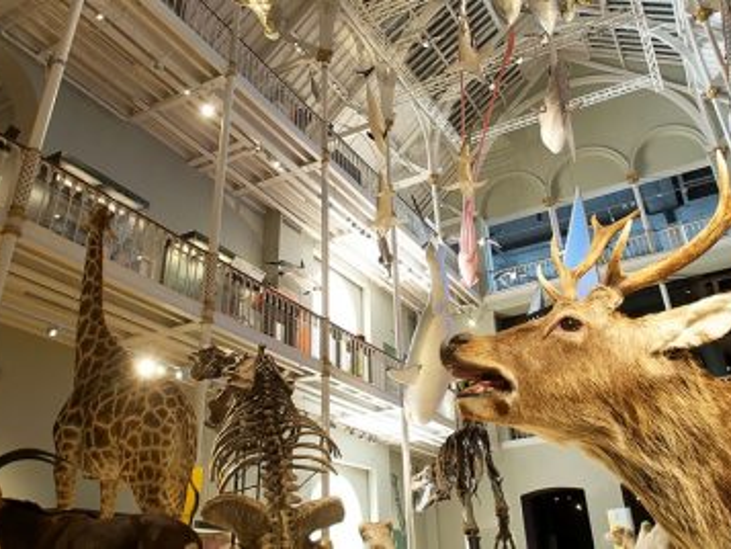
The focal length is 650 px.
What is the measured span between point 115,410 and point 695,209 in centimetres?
1628

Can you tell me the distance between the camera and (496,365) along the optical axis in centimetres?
100

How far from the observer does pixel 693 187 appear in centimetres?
1608

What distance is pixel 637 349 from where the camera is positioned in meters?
0.97

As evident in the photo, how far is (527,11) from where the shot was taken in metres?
14.0

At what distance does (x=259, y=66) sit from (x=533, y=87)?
9.48m

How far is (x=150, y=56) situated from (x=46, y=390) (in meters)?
4.50

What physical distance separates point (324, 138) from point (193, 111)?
2.18m

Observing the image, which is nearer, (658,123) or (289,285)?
(289,285)

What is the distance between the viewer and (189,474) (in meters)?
2.65

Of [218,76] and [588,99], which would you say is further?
[588,99]

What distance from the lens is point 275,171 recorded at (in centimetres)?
1128

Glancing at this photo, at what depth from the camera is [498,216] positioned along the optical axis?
1780 cm

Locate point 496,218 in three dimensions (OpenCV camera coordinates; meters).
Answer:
(3.66, -1.57, 17.80)

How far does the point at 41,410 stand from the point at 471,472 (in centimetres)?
510

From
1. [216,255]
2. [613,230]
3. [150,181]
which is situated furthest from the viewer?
[150,181]

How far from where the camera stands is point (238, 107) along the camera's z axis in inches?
386

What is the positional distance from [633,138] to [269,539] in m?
16.6

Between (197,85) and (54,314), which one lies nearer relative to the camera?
(54,314)

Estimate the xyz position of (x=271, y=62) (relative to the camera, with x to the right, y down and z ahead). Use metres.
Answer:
(-1.74, -3.96, 12.19)

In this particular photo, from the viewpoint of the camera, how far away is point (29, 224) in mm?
5857

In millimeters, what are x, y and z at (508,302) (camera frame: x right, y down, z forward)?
(3718, 714, 16544)

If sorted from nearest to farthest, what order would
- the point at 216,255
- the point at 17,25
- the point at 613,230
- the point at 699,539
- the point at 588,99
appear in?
the point at 699,539
the point at 613,230
the point at 216,255
the point at 17,25
the point at 588,99
